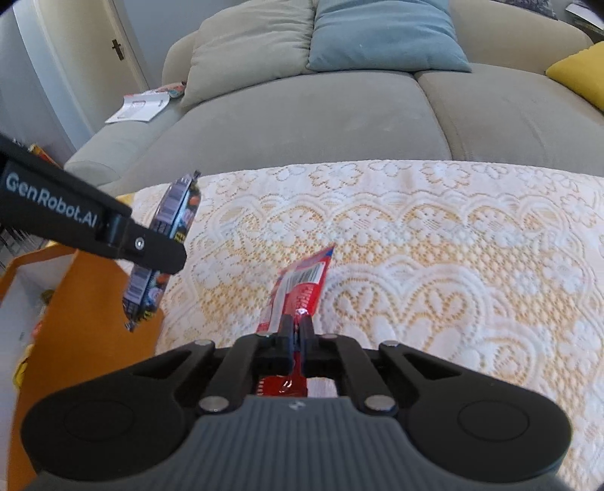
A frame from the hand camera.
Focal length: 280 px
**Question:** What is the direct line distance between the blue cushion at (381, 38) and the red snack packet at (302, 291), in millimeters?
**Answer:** Roughly 718 mm.

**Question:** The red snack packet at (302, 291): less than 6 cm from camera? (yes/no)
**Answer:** No.

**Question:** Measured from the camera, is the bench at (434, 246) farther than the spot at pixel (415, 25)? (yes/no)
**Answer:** No.

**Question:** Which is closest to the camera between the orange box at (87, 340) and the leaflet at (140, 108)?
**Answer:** Looks like the orange box.

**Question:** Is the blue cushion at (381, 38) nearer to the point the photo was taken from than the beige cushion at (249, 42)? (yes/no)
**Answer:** Yes.

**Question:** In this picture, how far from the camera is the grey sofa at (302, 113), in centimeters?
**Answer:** Depth: 48.4 cm.

